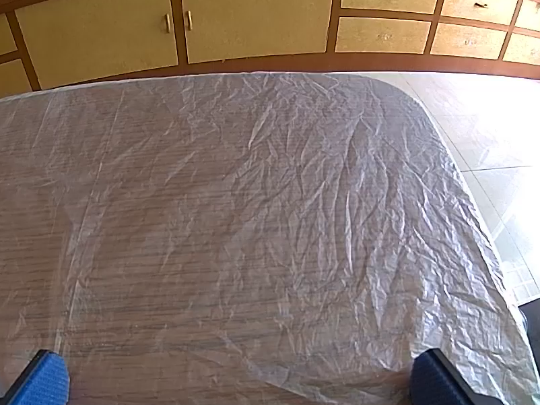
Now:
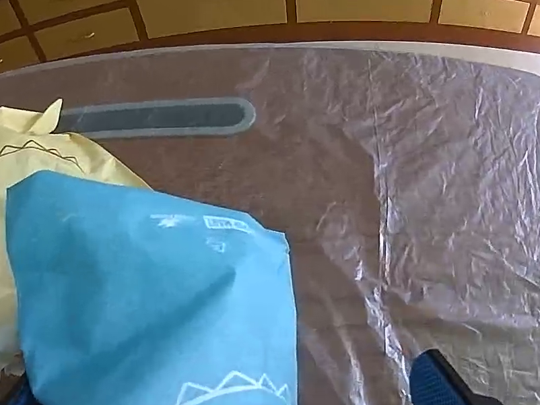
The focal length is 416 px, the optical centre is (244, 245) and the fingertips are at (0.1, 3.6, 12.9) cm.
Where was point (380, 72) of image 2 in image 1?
[130, 107]
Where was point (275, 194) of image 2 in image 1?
out of view
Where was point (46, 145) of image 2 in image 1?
out of view
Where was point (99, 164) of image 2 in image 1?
out of view
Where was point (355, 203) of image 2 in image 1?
[40, 292]
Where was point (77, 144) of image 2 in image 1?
out of view
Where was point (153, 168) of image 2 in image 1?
out of view
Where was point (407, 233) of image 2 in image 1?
[95, 330]
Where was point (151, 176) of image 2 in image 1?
out of view
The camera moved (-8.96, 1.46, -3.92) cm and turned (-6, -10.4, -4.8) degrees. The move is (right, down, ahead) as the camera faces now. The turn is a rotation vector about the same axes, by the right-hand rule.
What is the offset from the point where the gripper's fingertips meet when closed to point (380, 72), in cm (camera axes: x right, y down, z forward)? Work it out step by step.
Match in image 1: (130, 107)
Lens distortion: too large to triangulate
Depth ~ 21.1 cm
Right of the camera ~ 7.6 cm
Down from the camera ~ -9.7 cm
Offset = (right, down, depth) - fingertips = (7.6, -9.7, 21.1) - (0.1, 3.6, 12.9) = (7.5, -13.3, 8.2) cm
If I closed now, would that point be between the fingertips? no
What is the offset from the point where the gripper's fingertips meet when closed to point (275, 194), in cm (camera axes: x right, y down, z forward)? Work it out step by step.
Match in image 1: out of view, so can't triangulate
Depth ~ 17.6 cm
Right of the camera = (x - centre x) * depth / focal length = (275 - 244) * 17.6 / 416 = 1.3 cm
Down from the camera = (y - centre y) * depth / focal length = (194 - 245) * 17.6 / 416 = -2.2 cm
Offset = (right, down, depth) - fingertips = (1.3, -2.2, 17.6) - (0.1, 3.6, 12.9) = (1.2, -5.8, 4.7) cm
If I closed now, would that point be between the fingertips? no
